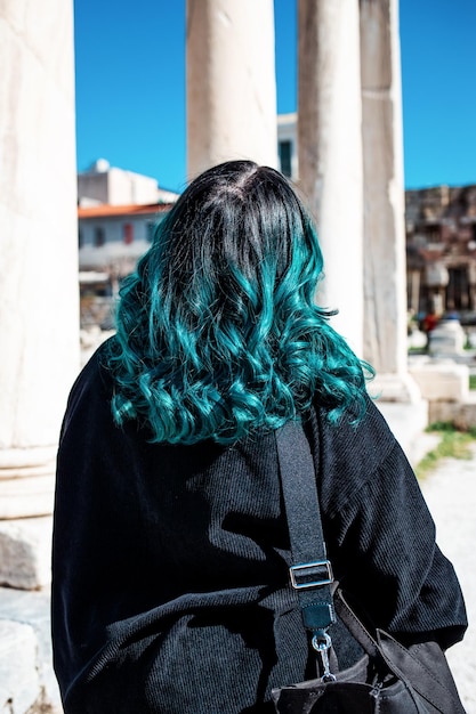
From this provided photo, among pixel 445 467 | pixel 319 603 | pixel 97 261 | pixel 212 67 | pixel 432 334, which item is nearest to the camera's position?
pixel 319 603

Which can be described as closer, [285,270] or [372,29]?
[285,270]

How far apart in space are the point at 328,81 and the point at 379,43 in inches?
130

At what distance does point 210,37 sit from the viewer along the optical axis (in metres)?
5.07

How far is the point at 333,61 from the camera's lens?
22.5ft

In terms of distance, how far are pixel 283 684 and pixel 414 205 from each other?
150 feet

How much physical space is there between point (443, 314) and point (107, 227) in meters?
31.9

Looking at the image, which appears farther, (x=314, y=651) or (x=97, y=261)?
(x=97, y=261)

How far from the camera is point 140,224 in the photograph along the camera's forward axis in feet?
193

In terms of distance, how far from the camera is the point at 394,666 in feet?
4.88

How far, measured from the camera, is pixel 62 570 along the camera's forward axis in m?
1.68

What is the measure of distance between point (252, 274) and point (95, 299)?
44.4 meters

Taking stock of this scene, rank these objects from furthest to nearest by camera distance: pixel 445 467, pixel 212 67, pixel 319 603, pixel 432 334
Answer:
pixel 432 334, pixel 445 467, pixel 212 67, pixel 319 603

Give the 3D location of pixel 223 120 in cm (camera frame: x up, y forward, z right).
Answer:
(172, 508, -11)

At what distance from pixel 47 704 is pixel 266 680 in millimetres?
1877

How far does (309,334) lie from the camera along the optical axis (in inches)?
61.1

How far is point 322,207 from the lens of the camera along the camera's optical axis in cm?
676

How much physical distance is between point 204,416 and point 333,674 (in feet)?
1.93

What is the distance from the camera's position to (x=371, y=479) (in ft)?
5.01

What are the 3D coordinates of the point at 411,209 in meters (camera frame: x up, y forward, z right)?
(9.43, 44.66, 11.07)

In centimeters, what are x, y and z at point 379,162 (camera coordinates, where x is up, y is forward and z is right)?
(270, 970, 196)

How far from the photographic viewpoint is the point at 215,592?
151 cm

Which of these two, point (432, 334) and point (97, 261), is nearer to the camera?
point (432, 334)
